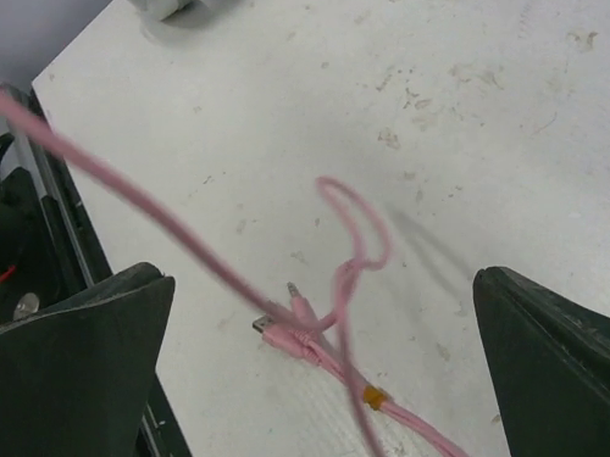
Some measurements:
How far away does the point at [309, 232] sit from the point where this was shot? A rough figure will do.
About 36 cm.
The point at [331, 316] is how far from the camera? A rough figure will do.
About 32 cm.
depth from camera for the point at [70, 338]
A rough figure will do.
About 10 cm.
